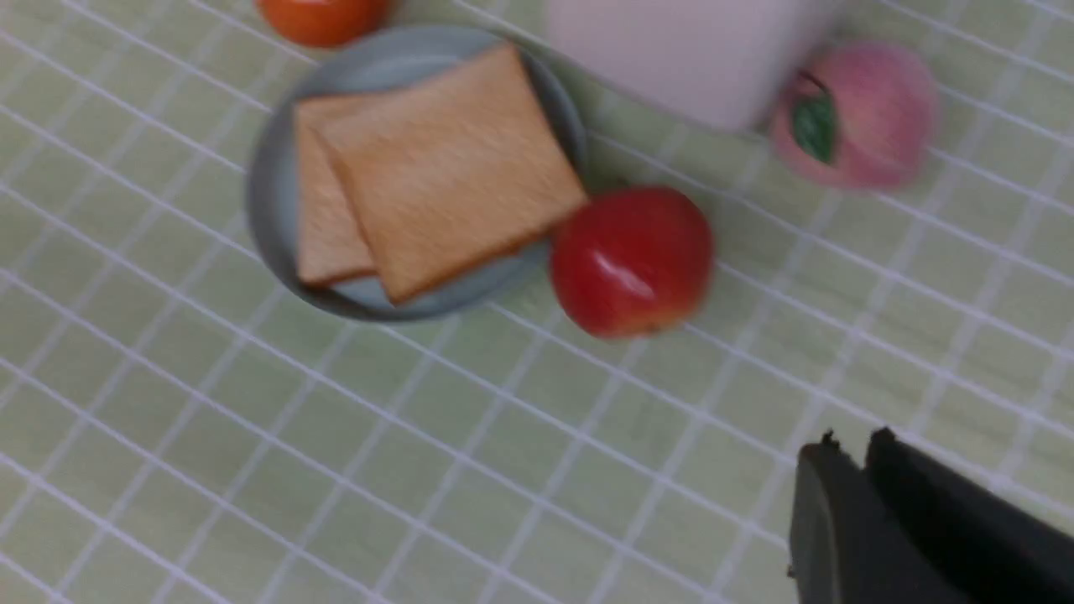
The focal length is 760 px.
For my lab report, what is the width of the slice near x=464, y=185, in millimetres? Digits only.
110
